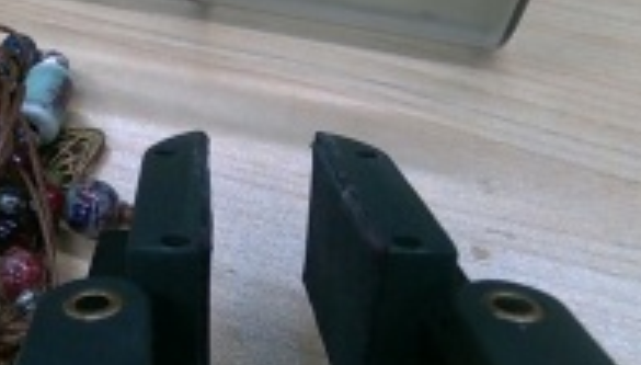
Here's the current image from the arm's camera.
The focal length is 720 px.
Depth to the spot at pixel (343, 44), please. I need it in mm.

Approximately 150 mm

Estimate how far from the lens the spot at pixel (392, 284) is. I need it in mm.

Approximately 76 mm

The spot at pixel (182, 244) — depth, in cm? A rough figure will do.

Approximately 8 cm

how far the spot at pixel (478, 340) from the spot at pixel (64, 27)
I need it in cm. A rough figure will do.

Approximately 12 cm

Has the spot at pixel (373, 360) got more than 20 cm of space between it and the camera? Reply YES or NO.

NO

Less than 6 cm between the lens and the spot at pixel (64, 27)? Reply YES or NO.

NO

